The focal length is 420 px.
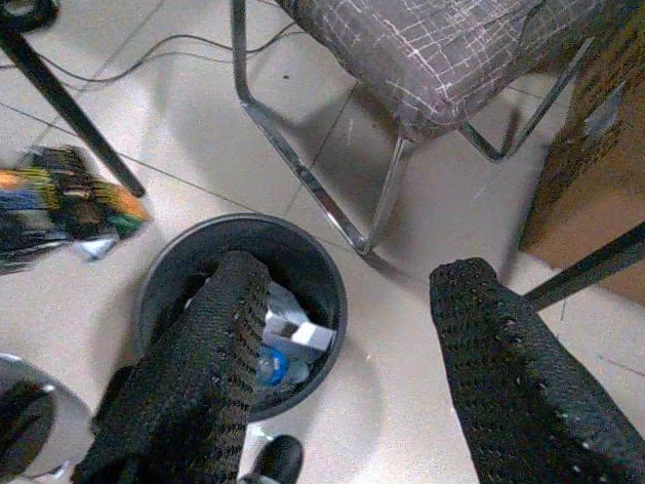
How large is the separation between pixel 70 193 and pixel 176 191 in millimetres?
661

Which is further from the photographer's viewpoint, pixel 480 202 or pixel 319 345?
pixel 480 202

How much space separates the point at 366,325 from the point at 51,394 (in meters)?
0.471

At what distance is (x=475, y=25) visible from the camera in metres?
0.408

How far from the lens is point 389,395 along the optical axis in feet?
2.224

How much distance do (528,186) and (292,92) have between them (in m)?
0.537

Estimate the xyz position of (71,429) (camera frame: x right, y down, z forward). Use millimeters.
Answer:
(-266, 198, 438)

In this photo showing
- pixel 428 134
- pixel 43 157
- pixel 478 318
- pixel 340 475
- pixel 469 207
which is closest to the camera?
pixel 478 318

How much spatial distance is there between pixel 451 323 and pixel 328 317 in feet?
1.586

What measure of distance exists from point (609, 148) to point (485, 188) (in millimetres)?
270

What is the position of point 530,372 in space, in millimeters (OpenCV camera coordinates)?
(31, 20, 62)

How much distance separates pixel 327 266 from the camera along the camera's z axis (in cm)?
51.0

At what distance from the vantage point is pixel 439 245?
783mm

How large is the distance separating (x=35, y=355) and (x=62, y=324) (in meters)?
0.059

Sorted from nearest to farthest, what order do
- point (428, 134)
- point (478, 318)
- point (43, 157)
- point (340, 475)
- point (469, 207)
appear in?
point (478, 318) < point (43, 157) < point (428, 134) < point (340, 475) < point (469, 207)

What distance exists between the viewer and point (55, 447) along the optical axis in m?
0.414

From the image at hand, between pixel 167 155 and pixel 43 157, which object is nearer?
pixel 43 157

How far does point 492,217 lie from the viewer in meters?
0.807

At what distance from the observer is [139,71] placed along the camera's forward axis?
36.09 inches

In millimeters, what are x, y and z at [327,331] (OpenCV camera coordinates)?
(6, 114, 530)

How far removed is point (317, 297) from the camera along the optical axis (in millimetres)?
599

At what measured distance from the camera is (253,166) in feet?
2.731

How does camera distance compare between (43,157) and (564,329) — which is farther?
(564,329)
